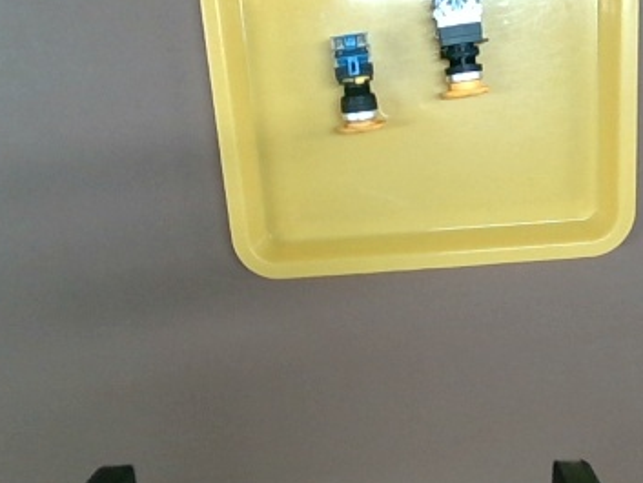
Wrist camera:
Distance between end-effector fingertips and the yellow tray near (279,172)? 0.448 m
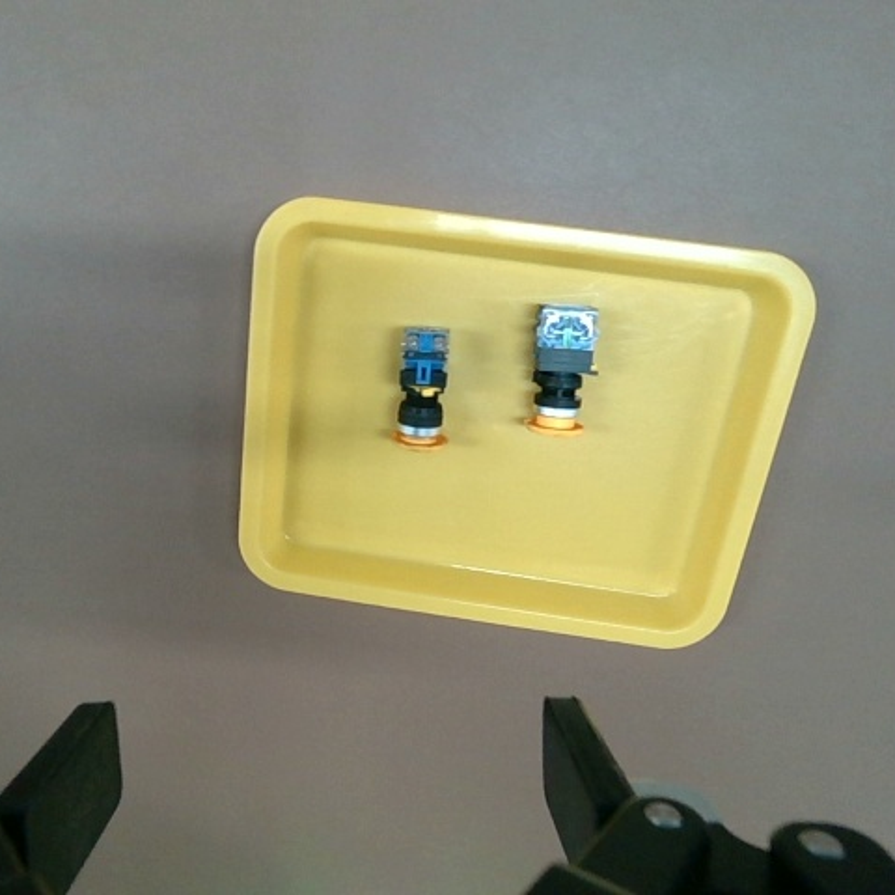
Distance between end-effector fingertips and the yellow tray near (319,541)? 0.360 m
